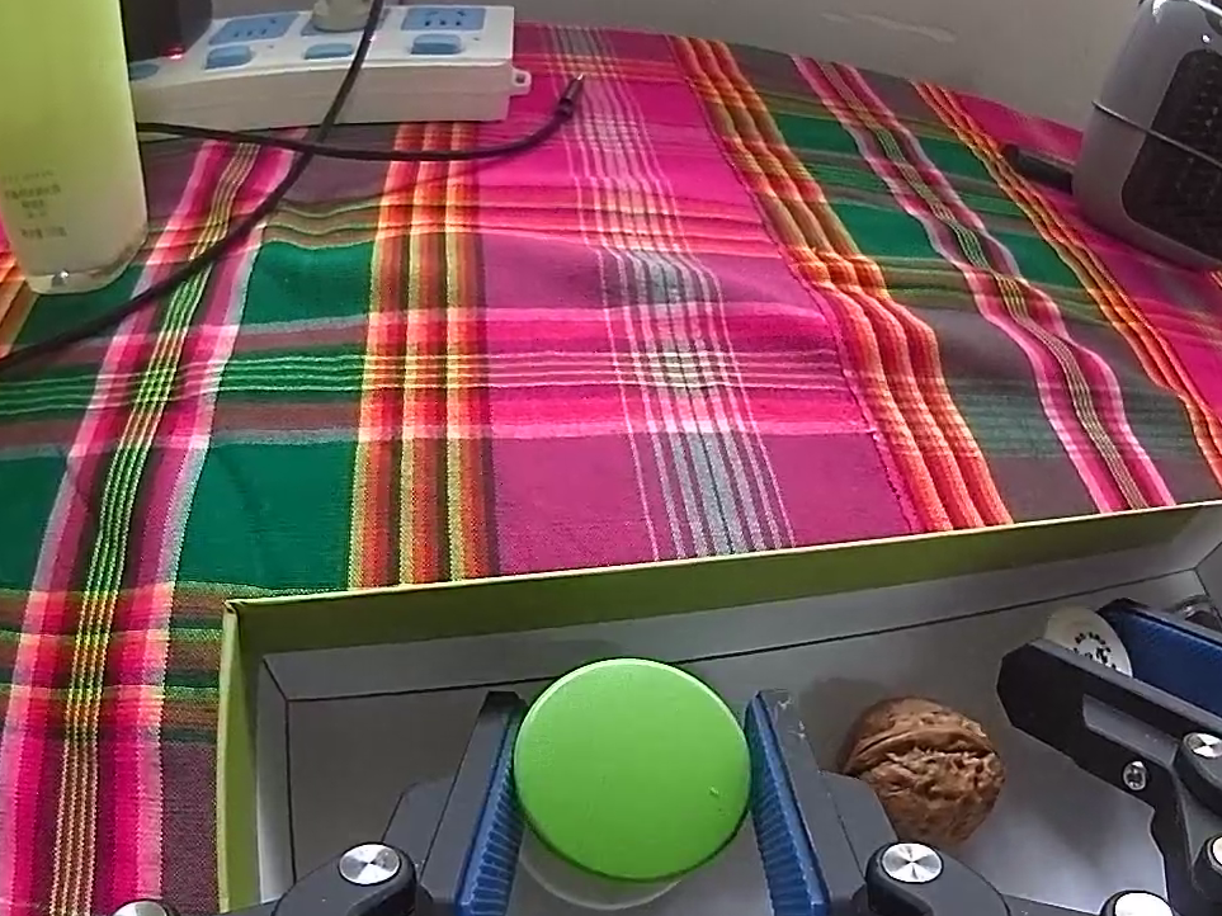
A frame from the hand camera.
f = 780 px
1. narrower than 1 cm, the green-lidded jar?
nope
